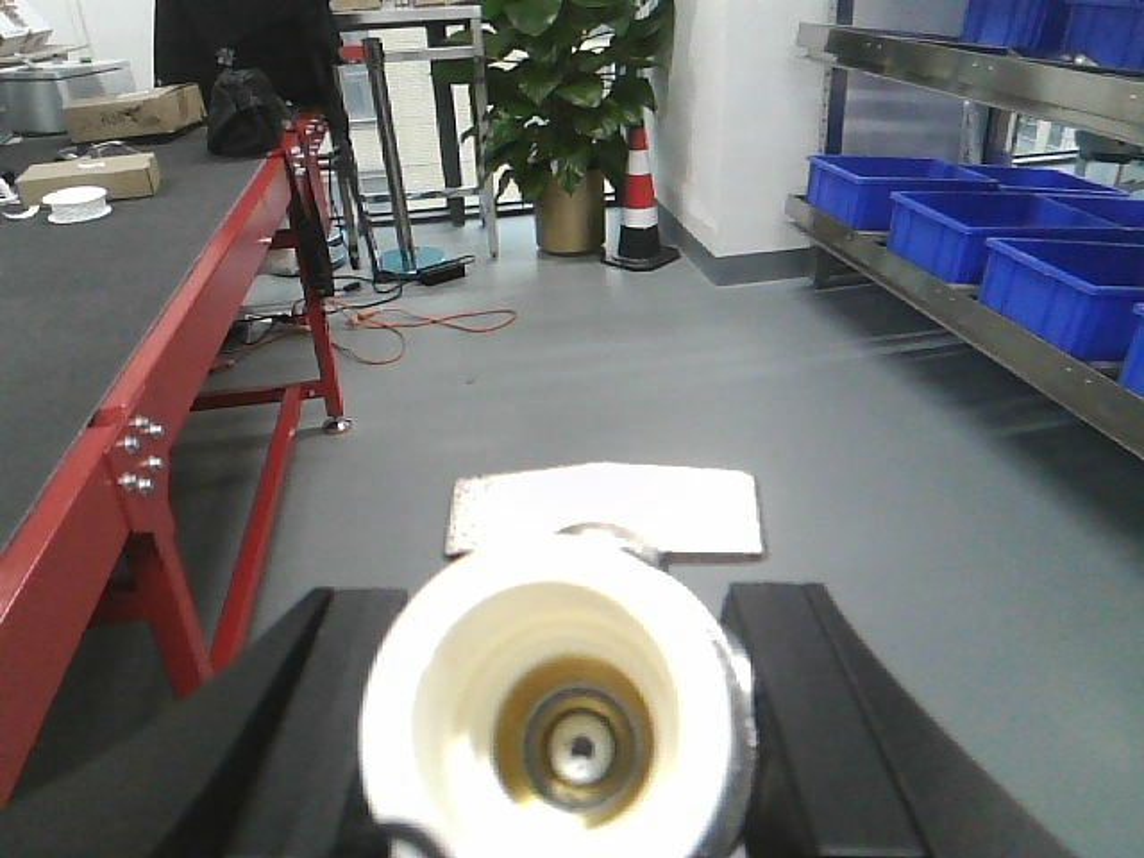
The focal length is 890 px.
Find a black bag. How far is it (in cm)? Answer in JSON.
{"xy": [249, 111], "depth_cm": 187.6}
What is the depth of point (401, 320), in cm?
286.3
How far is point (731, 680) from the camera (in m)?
0.094
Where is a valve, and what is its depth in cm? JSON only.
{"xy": [558, 717], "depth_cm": 10.4}
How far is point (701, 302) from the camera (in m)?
2.913
